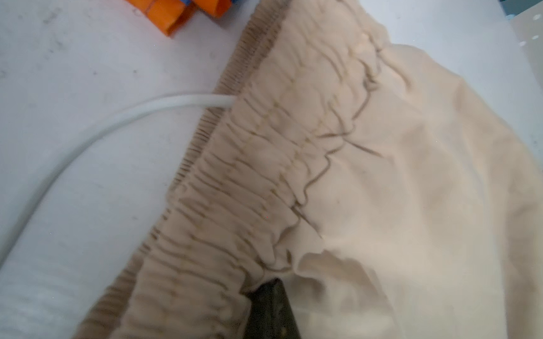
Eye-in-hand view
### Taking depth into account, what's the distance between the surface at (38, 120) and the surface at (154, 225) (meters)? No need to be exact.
Approx. 0.06 metres

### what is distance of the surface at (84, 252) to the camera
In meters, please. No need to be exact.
Approx. 0.08 metres

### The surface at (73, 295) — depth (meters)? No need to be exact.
Approx. 0.08 metres

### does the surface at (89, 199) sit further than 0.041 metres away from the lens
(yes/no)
Yes

